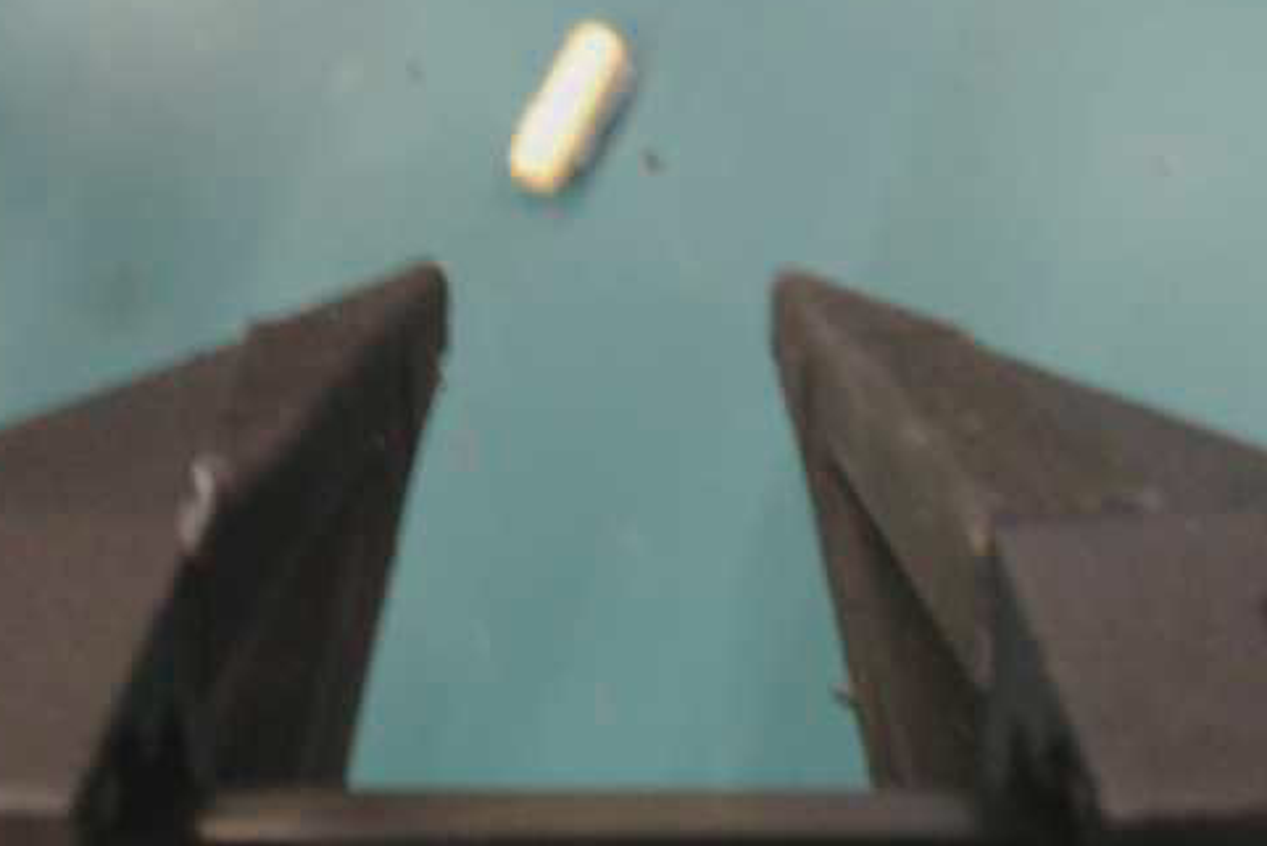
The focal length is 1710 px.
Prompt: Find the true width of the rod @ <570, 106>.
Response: Around 1.3 centimetres.

